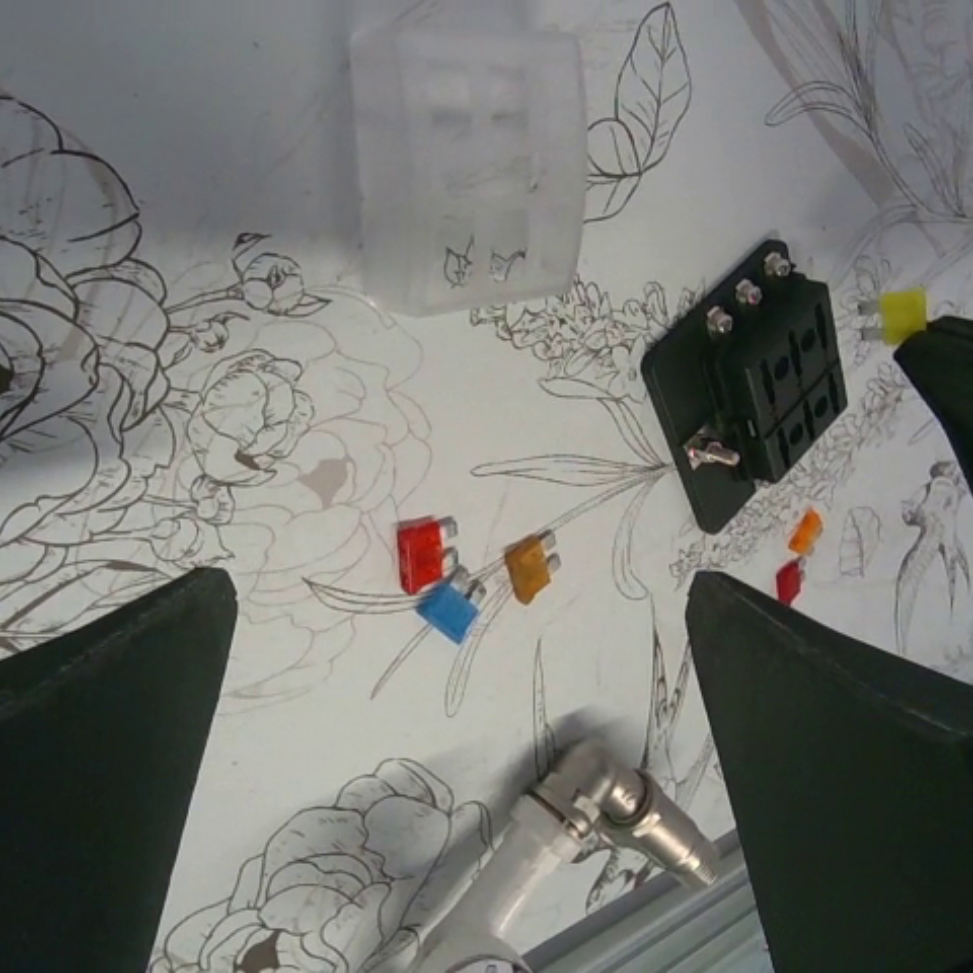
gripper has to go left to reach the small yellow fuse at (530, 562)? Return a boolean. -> False
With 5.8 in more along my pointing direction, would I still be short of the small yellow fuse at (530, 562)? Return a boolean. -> False
